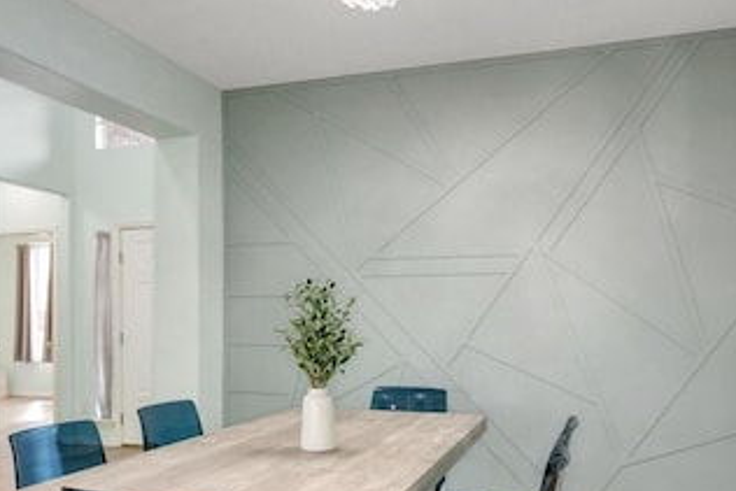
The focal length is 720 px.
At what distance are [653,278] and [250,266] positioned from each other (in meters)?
2.65

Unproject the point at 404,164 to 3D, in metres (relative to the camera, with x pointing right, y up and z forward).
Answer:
(0.23, 0.51, 4.75)

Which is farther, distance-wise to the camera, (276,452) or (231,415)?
(231,415)

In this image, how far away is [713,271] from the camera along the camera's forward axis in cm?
406

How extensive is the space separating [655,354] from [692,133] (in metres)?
1.27

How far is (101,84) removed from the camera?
13.1 ft

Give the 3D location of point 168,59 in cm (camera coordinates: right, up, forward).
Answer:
(-125, 115, 463)

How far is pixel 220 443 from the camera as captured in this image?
2695 millimetres

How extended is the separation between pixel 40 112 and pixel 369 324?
3.84 metres

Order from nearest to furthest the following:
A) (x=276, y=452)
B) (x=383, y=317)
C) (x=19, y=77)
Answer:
(x=276, y=452) → (x=19, y=77) → (x=383, y=317)

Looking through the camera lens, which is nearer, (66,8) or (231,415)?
(66,8)

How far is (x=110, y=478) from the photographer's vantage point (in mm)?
2133

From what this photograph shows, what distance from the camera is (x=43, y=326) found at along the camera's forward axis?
10.7 meters

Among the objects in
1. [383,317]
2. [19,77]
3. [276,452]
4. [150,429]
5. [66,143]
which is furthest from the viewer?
[66,143]

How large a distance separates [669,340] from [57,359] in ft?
18.1

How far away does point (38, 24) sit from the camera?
357cm

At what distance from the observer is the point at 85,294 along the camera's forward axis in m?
7.02

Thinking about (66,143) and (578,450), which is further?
(66,143)

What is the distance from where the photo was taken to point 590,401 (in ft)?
13.7

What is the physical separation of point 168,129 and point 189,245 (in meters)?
0.78

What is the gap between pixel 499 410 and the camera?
436 cm

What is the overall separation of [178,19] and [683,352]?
336 cm

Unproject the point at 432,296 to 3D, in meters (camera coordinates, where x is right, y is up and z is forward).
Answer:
(0.41, -0.34, 4.61)
